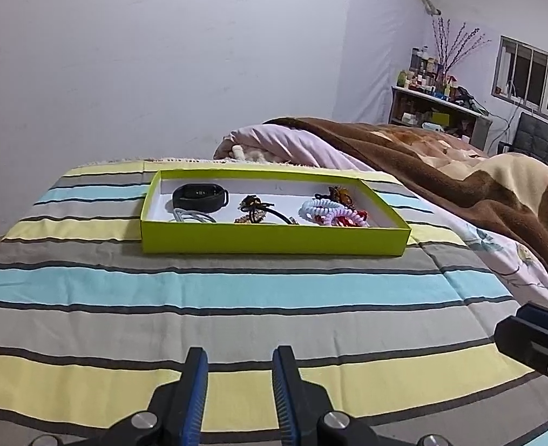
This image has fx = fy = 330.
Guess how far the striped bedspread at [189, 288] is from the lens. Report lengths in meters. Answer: It's about 0.258 meters away.
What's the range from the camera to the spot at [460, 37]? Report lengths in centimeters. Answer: The spot at [460, 37] sits about 211.5 centimeters away.
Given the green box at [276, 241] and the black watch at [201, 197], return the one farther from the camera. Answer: That's the black watch.
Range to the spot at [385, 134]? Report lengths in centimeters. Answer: It's about 101.2 centimeters away.
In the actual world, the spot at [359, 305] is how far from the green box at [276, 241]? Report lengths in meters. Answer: My estimate is 0.097 meters.
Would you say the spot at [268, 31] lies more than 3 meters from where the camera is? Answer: No
